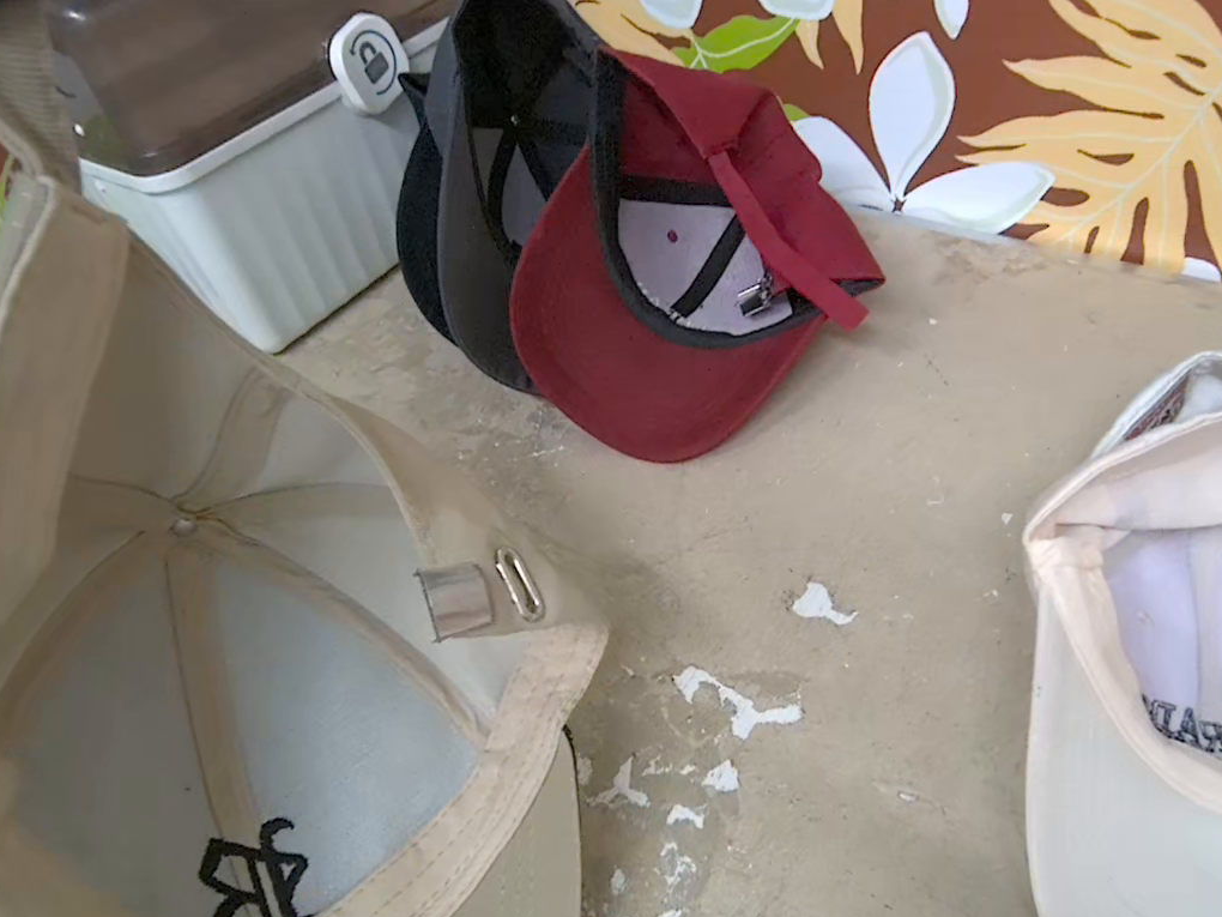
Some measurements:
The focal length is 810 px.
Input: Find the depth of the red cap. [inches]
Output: 22.4 inches
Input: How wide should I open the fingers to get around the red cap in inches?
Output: 6.8 inches
